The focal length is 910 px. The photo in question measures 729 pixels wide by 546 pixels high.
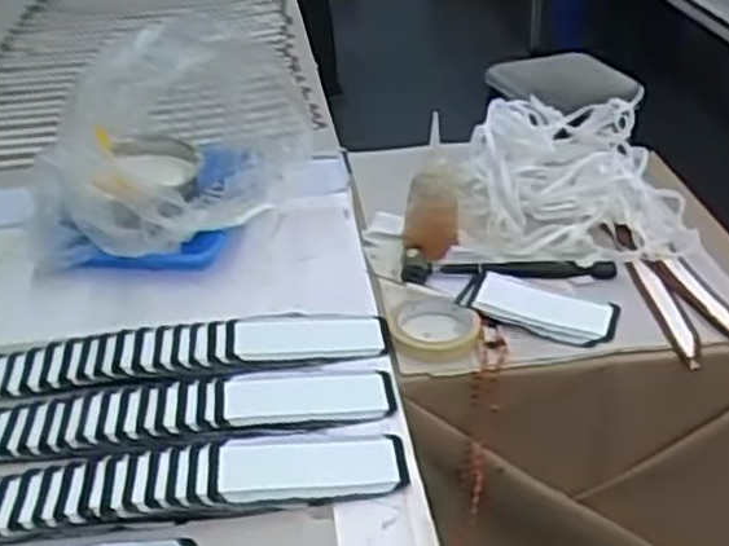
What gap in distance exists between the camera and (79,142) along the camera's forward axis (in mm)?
986

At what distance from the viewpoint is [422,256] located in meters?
1.054

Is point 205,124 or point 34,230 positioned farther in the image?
point 205,124

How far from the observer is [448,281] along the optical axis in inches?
40.71

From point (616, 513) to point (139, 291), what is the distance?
591 millimetres

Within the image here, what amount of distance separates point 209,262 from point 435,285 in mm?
258

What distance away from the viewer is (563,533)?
1.015 metres

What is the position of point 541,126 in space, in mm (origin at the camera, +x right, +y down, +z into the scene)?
(237, -197, 1218)

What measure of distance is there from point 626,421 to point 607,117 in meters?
0.450

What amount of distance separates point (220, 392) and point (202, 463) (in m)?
0.094

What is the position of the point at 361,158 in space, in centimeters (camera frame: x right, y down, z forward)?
(-0.4, -16.7, 132.7)

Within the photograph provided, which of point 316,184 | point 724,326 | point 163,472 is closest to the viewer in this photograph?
point 163,472

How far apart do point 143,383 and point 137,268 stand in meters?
0.205

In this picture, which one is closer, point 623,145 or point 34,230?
point 34,230

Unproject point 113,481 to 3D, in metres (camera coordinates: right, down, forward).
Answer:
(-0.210, 0.175, 0.766)

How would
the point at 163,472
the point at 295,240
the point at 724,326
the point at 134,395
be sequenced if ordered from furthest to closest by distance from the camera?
1. the point at 295,240
2. the point at 724,326
3. the point at 134,395
4. the point at 163,472

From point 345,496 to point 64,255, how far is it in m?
0.488

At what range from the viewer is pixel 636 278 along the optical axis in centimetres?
102.0

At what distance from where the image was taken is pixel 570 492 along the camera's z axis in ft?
3.262

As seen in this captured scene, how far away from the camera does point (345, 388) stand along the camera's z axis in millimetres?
863

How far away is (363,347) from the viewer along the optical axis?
920 mm

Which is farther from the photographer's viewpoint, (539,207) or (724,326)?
(539,207)

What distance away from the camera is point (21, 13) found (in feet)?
7.072
